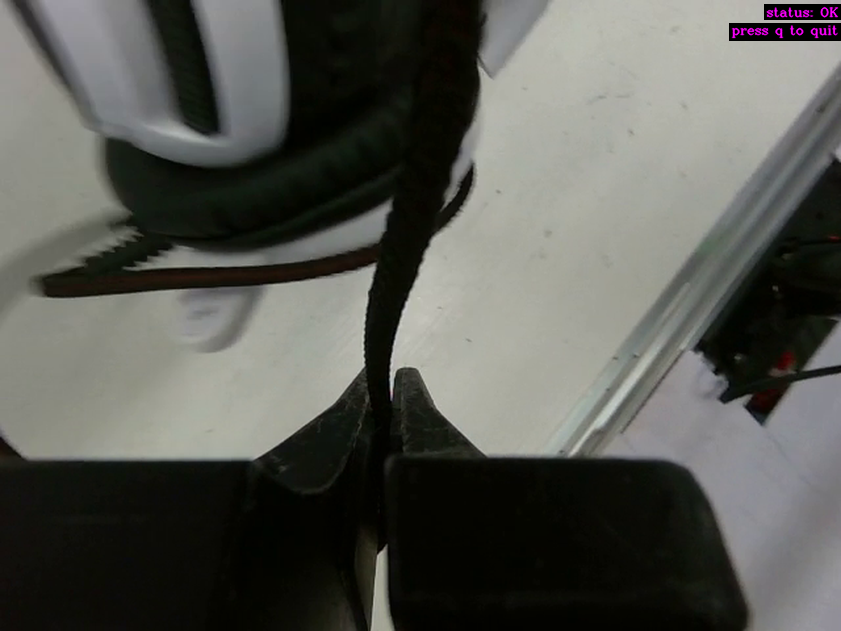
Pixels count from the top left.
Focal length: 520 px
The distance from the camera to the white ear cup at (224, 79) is 0.090 m.
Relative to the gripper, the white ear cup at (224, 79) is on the left.
